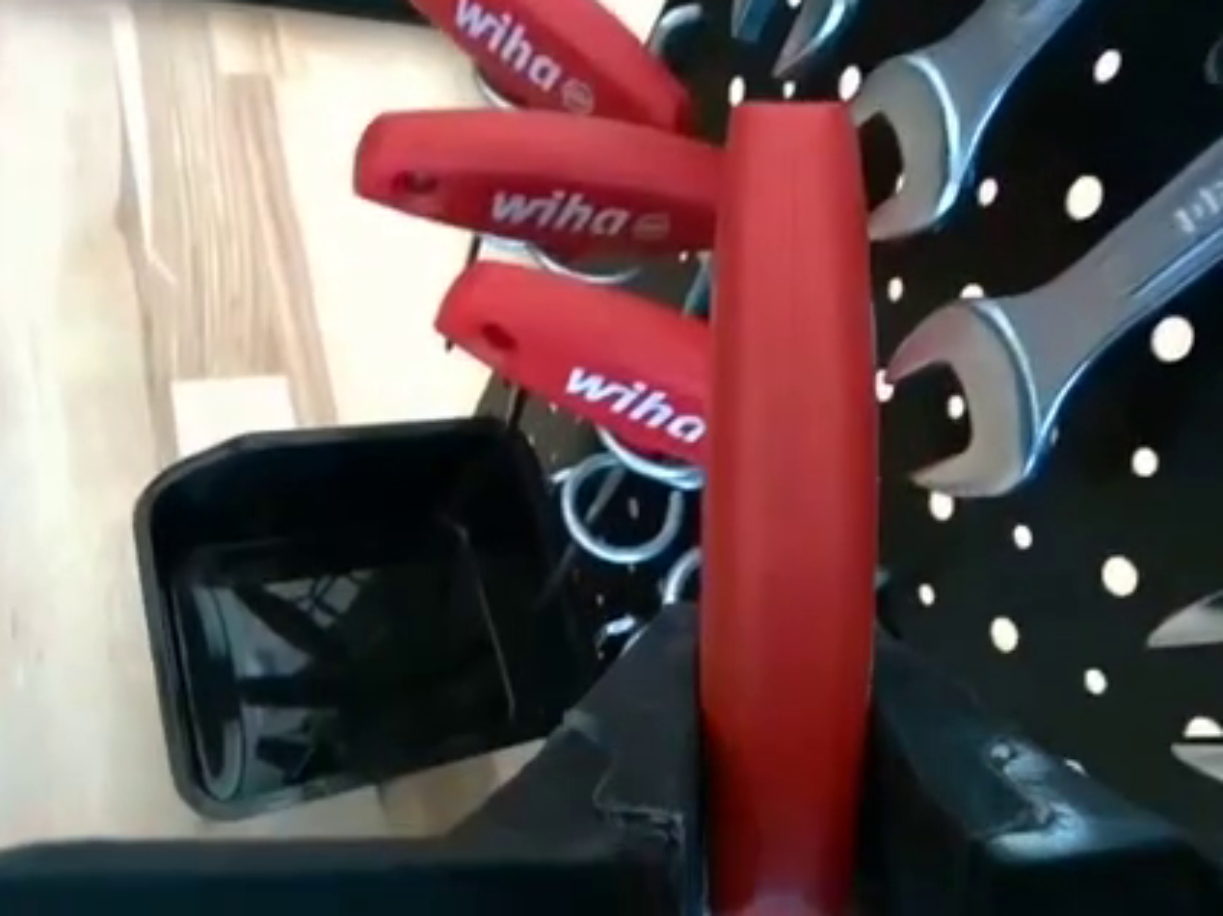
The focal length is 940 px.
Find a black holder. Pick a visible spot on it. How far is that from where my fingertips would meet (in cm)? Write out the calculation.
Where the fingertips would meet: at (767, 655), depth ≈ 10.9 cm
Black holder: at (348, 619), depth ≈ 29.6 cm
Forward = object depth - fingertip depth = 29.6 - 10.9 = 18.7 cm
Right of the fingertips ≈ -11.4 cm
Down from the fingertips ≈ 2.1 cm
Total distance = √(forward² + right² + down²) = √(18.7² + (-11.4)² + 2.1²) = 22.0 cm
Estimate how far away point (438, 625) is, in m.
0.310
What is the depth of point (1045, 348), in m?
0.124
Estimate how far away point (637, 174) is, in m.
0.161
